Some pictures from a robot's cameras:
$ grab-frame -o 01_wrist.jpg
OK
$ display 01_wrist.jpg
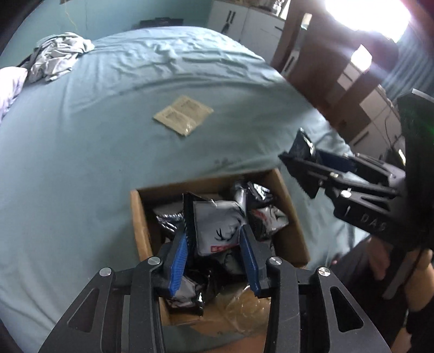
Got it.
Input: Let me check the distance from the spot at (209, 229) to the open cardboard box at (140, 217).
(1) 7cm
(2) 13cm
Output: 1
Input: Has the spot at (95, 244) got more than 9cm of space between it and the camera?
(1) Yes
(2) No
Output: 1
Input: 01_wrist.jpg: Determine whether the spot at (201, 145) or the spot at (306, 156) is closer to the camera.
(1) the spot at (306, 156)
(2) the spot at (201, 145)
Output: 1
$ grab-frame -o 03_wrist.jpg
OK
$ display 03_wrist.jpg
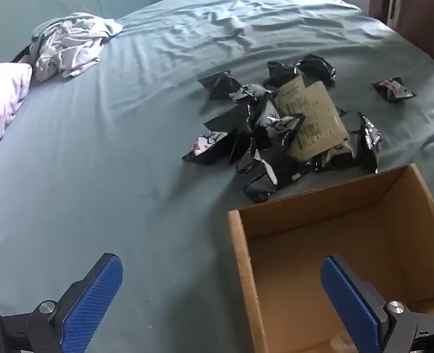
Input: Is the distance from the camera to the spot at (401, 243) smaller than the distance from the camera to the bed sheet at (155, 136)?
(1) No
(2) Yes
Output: 2
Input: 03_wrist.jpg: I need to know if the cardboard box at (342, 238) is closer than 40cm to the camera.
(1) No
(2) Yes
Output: 2
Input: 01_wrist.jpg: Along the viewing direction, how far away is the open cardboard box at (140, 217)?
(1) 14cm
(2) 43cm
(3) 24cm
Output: 1
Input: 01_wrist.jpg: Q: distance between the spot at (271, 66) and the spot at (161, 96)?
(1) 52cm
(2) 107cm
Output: 1
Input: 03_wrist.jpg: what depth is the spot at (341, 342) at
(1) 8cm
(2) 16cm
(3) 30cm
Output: 2
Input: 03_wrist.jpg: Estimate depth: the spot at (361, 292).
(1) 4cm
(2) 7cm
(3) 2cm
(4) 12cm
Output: 2
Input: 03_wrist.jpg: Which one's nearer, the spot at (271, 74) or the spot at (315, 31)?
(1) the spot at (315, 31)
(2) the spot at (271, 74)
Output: 2
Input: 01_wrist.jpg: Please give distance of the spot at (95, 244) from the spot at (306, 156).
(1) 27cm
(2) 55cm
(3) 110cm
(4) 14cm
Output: 1
